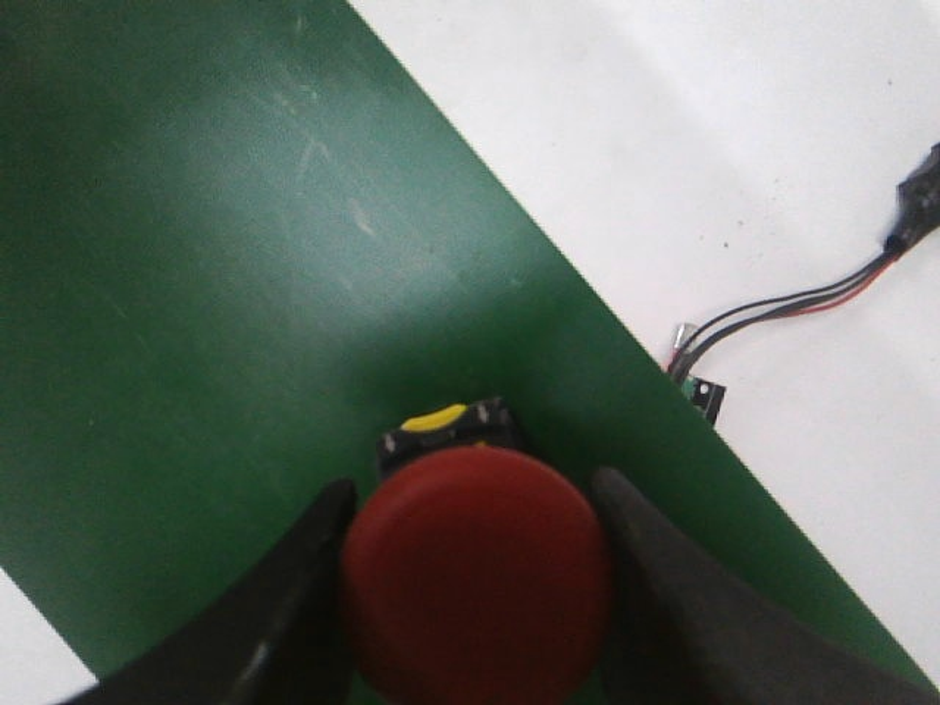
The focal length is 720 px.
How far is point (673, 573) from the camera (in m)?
0.082
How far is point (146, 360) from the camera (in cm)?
17.1
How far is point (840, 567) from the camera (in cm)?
24.4
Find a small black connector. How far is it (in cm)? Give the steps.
Pixel: (918, 191)
Edges: (908, 248), (931, 149)
Span in pixels = sqrt((931 - 908)^2 + (248 - 149)^2) = 102 px
Real span ≈ 3.5 cm
Distance from the camera = focal length * real span / span in pixels = 720 * 3.5 / 102 = 24.7 cm
